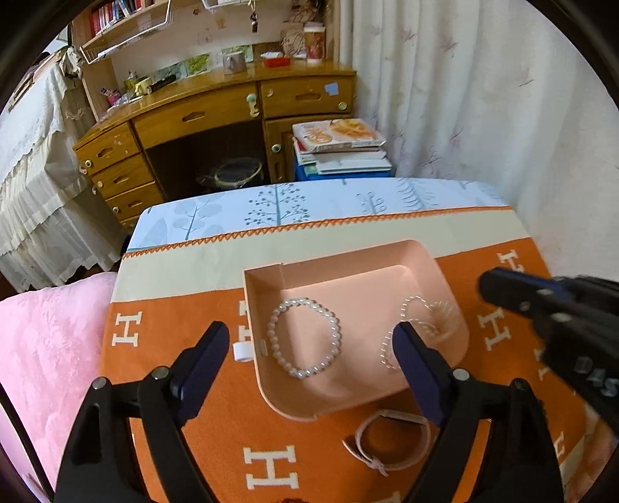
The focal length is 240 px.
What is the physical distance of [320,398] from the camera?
18.3cm

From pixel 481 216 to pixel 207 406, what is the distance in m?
0.45

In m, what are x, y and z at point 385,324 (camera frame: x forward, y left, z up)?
(0.220, -0.076, -0.061)

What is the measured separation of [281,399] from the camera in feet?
0.57

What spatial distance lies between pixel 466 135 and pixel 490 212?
0.645ft

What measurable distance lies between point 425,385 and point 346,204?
0.899 feet

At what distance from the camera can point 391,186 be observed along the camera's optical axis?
0.34 meters

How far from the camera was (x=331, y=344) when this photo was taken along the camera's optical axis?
0.694 ft

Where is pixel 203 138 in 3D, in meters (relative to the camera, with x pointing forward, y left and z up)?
(1.026, 0.540, 0.639)

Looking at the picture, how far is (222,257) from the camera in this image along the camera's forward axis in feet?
0.89

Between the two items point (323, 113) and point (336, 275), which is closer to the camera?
point (336, 275)

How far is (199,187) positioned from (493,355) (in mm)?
1242

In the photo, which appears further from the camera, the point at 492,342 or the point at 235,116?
the point at 235,116

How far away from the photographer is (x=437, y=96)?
16.22 inches

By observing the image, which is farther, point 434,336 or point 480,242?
point 480,242

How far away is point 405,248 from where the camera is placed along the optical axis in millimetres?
230

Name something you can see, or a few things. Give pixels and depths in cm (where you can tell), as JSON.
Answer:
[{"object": "thin clear beaded bracelet", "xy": [422, 313]}, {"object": "pink blanket", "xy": [47, 348]}, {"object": "pearl bracelet", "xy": [305, 337]}, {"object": "pink tray", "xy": [387, 267], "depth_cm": 25.5}, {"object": "pale pink band bracelet", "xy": [391, 441]}, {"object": "wooden desk", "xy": [217, 112], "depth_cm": 67.7}]

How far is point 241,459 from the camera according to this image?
0.15m
